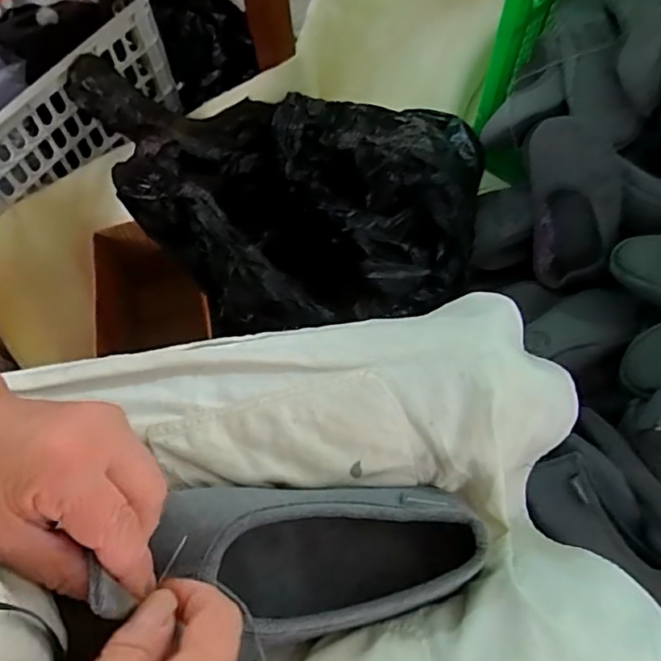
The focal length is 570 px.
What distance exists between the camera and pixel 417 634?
306mm

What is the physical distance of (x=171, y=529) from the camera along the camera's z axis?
11.64 inches

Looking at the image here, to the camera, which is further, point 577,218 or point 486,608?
point 577,218

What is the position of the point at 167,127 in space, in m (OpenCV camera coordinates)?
(-0.227, -0.282, 0.794)

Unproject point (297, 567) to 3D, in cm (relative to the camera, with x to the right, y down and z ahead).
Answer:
(-1.9, 13.7, 33.1)

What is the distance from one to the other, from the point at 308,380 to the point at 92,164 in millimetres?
671

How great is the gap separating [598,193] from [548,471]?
0.336 metres

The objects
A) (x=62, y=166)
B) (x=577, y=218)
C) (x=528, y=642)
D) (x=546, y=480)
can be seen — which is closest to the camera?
(x=528, y=642)

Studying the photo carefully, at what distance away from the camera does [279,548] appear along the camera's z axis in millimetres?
333

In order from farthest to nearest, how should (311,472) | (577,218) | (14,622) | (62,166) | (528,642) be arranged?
1. (62,166)
2. (577,218)
3. (311,472)
4. (528,642)
5. (14,622)

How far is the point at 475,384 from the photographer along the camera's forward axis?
1.127ft

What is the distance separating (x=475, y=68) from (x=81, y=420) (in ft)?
3.593

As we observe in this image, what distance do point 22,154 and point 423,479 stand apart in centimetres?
72.3

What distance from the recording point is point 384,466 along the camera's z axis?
1.119ft

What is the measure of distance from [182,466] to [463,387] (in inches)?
6.87

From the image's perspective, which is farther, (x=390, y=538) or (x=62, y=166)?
(x=62, y=166)

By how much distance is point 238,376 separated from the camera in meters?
0.361

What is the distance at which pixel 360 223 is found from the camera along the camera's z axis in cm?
67.5

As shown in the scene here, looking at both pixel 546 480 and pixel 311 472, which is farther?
pixel 546 480

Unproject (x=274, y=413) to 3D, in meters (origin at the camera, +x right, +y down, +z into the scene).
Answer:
(-0.034, 0.050, 0.344)

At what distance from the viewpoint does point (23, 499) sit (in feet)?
0.762

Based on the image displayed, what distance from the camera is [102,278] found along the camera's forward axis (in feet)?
2.664

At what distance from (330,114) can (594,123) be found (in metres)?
0.348
